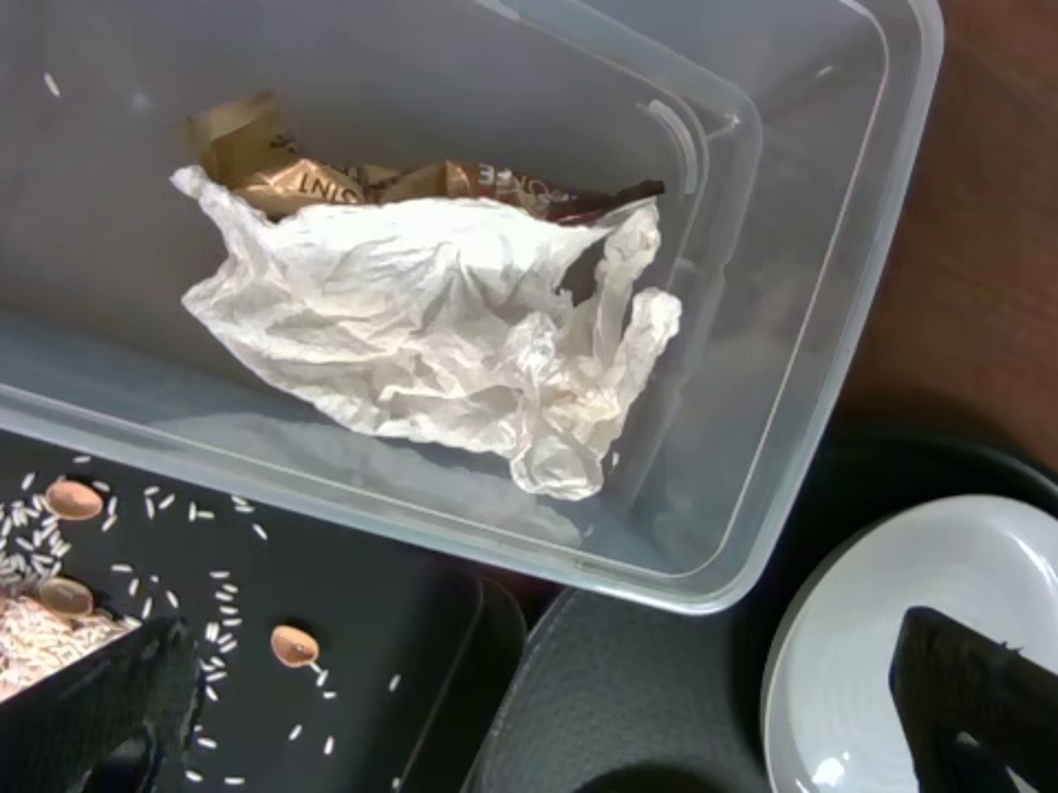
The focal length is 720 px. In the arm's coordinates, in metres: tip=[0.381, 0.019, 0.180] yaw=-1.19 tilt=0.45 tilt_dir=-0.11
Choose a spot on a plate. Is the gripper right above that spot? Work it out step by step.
Plate: at (975, 558)
Going straight down, the gripper lands at: (447, 460)
Gap right in the picture ~ 0.249 m
Gap up in the picture ~ -0.056 m
Picture right, in the arm's axes = (cos(yaw), sin(yaw)) = (cos(-1.19), sin(-1.19)) = (0.372, -0.928)
Picture up, in the arm's axes = (-sin(yaw), cos(yaw)) = (0.928, 0.372)
Move = gap right * picture right + gap up * picture up = 0.249 * (0.372, -0.928) + (-0.056) * (0.928, 0.372) = (0.041, -0.252) m
Target = tip + move = (0.381, 0.019) + (0.041, -0.252) = (0.422, -0.233) m
Distance to move = sqrt(0.041**2 + (-0.252)**2) = 0.255 m
Lined up (within 0.02 m)? 0.255 >= 0.02, so no
